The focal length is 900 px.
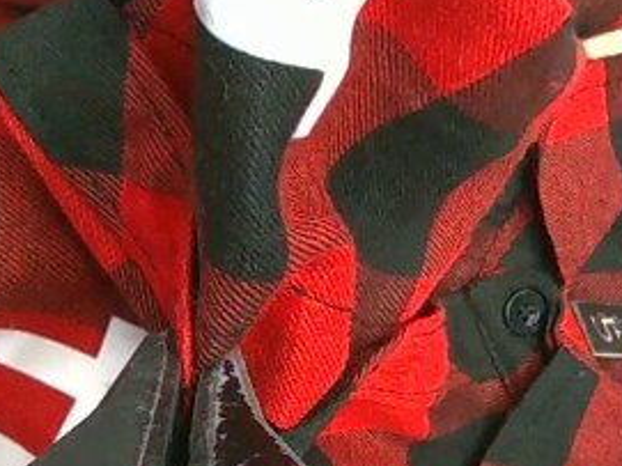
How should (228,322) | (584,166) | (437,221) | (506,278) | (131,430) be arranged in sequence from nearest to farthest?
(131,430), (228,322), (437,221), (506,278), (584,166)

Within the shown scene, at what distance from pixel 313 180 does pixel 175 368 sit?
0.034 m

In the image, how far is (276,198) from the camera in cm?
12.2

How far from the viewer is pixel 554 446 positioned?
237 millimetres

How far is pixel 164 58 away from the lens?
0.148 m

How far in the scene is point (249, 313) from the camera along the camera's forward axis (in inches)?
5.02

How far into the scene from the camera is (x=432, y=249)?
0.158 metres

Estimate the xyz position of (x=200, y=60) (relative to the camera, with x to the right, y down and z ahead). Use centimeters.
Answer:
(-1.4, -2.2, 11.3)

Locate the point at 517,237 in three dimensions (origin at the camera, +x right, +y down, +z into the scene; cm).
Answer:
(5.8, 0.1, 25.7)

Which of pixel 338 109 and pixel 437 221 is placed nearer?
pixel 338 109

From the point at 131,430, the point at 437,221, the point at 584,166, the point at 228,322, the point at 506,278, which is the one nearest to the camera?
the point at 131,430

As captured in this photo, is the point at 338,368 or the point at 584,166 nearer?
the point at 338,368

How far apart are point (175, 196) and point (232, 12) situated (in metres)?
0.047

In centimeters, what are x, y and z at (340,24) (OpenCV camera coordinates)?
(0.4, -2.8, 11.8)

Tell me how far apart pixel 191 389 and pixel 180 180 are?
41 millimetres

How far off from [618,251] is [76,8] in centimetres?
19.6

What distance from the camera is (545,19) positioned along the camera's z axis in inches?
5.11

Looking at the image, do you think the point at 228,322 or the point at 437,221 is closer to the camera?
the point at 228,322

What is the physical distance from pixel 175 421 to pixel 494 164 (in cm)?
7.2

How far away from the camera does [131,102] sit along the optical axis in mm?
145

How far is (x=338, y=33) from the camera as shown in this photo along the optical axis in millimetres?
119

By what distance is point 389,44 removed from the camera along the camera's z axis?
12.7cm

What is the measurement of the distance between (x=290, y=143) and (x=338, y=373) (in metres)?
0.053
